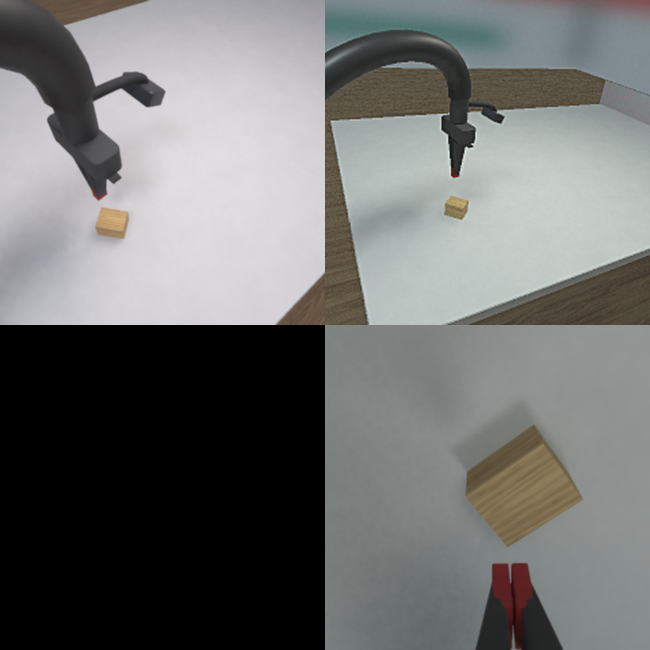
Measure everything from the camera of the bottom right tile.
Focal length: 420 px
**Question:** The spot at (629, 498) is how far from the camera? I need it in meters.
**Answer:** 0.280m.

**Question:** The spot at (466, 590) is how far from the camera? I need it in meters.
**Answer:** 0.307m.

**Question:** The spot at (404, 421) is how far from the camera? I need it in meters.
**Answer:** 0.255m.

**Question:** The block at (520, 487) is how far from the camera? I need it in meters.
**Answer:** 0.233m.

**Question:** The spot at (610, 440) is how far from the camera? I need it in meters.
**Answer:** 0.263m.

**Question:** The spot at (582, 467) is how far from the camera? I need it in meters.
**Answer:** 0.270m.

